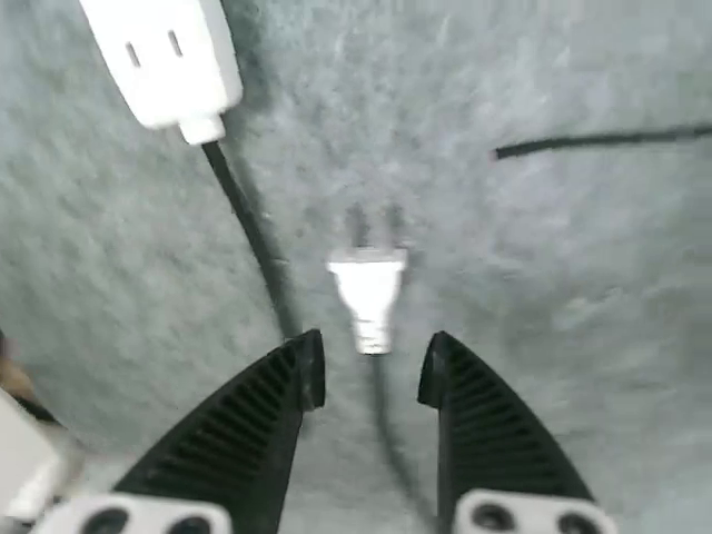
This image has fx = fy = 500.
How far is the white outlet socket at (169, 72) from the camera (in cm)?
13.2
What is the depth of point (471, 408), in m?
0.100
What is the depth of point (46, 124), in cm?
16.0
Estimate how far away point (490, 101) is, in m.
0.148
